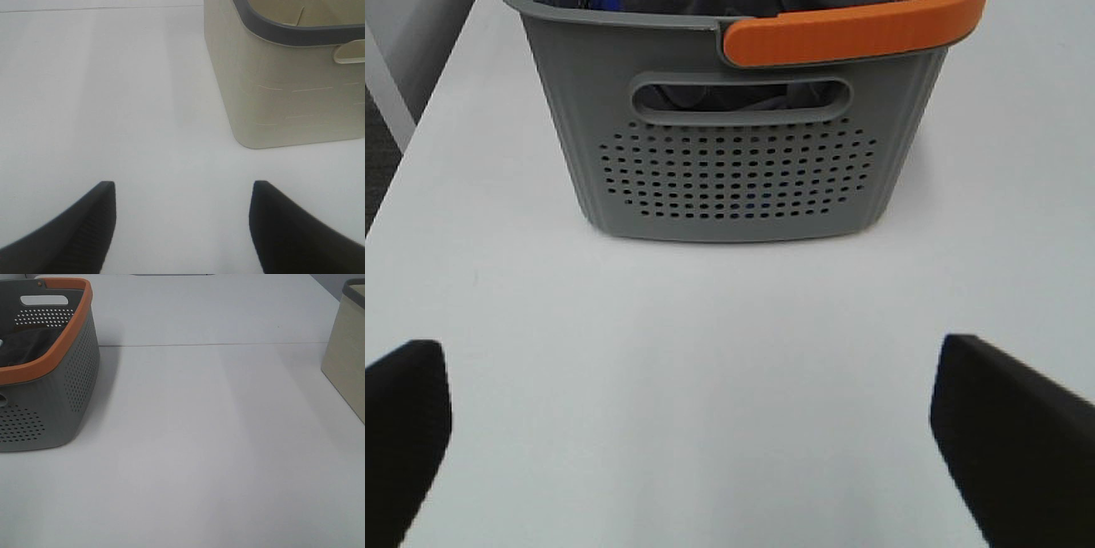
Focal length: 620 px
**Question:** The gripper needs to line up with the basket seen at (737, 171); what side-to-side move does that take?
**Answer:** 1.3 inches right

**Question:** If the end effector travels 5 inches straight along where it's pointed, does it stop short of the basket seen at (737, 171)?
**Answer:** yep

